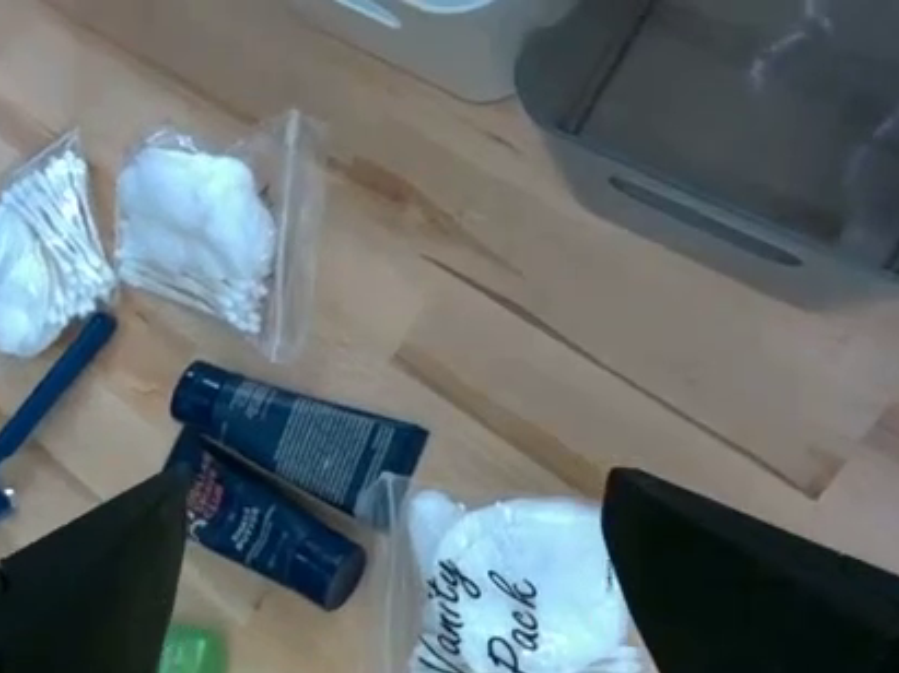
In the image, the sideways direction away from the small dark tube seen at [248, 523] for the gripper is right.
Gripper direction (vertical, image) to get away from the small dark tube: up.
